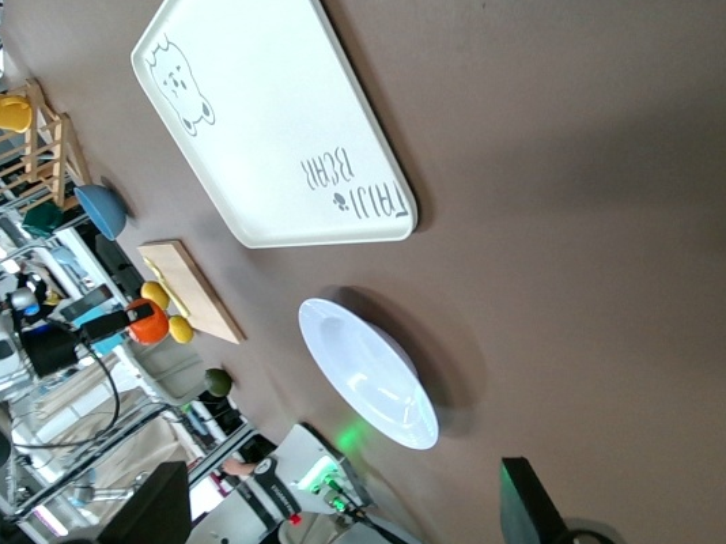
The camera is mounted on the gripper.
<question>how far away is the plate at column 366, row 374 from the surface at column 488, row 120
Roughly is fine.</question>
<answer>43 cm</answer>
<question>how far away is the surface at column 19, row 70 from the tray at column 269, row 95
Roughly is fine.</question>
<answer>98 cm</answer>
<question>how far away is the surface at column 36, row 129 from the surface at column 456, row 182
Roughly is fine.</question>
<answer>115 cm</answer>
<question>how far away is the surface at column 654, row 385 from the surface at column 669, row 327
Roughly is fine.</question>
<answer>5 cm</answer>
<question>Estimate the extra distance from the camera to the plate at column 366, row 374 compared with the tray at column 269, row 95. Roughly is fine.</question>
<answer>21 cm</answer>
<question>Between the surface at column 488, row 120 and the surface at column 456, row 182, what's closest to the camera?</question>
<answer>the surface at column 488, row 120</answer>
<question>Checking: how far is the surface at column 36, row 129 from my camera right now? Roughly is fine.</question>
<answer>117 cm</answer>
